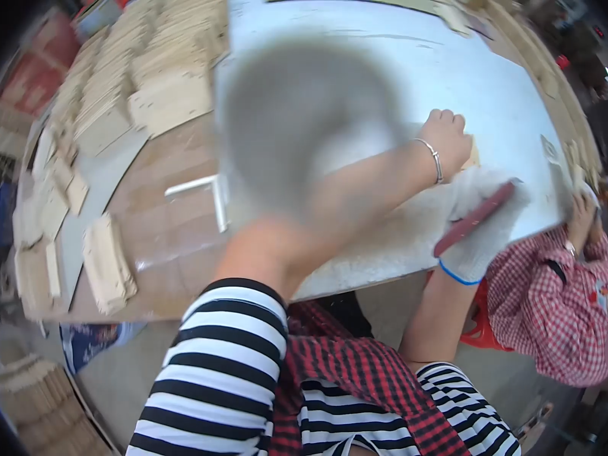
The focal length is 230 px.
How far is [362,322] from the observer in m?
0.398

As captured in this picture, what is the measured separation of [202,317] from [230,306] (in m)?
0.021

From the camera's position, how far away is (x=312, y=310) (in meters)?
0.372

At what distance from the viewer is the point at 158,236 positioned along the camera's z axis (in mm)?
288

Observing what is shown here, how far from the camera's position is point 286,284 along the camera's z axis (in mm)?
189

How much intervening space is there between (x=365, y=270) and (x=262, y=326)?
0.197 m

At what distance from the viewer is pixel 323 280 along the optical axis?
29.9cm

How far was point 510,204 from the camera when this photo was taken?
0.129 m

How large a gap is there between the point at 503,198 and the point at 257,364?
0.205 m

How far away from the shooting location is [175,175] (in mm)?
304

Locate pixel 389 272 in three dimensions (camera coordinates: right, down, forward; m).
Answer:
(0.116, 0.060, 0.301)

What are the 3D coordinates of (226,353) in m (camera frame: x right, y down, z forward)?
(-0.045, 0.070, 0.112)

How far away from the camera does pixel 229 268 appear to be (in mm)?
170

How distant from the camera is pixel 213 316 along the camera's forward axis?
0.135 meters

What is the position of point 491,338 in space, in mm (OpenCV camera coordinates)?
(655, 382, 553)
